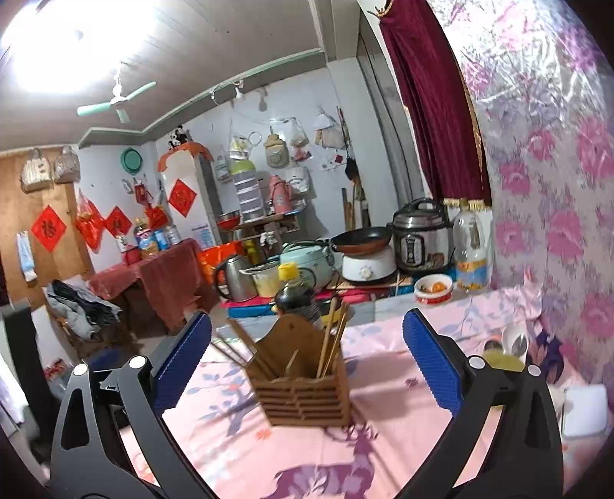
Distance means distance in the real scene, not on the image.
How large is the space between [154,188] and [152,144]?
643mm

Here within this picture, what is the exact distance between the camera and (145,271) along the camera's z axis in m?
1.428

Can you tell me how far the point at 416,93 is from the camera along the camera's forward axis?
808 millimetres

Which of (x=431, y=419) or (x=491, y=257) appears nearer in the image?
(x=431, y=419)

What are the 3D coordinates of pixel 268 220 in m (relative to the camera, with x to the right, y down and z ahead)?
(-0.358, -0.237, 2.173)

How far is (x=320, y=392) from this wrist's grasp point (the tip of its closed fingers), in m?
0.243

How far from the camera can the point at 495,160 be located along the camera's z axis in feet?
1.392

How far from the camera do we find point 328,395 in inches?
11.57

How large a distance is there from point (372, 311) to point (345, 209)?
1.804 m

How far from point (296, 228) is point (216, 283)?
1.247 m

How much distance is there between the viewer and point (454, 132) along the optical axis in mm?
622

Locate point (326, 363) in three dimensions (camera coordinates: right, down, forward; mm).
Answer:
(30, 183, 335)

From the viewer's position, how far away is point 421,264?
2.702 ft

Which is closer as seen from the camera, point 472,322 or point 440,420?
point 440,420

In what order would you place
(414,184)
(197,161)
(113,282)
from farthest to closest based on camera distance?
(197,161), (414,184), (113,282)

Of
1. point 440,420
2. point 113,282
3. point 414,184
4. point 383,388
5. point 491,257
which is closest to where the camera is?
point 440,420

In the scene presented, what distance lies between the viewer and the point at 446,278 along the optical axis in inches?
24.07

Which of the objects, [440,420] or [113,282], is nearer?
[440,420]

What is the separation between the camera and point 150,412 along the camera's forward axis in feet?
0.141

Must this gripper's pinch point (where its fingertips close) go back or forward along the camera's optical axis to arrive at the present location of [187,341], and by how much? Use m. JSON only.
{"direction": "back", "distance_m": 0.045}

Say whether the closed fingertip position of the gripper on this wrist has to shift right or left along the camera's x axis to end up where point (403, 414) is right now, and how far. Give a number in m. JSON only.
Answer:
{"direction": "right", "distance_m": 0.152}

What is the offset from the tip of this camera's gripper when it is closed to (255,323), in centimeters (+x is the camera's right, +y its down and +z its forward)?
(-19.7, 25.6, 71.7)

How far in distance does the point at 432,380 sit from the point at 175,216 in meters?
2.820

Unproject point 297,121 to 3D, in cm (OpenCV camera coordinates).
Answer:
(-10.2, -129.5, 223.7)

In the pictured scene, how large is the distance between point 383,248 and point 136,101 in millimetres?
2404

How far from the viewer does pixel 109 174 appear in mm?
1970

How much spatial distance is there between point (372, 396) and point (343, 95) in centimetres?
235.8
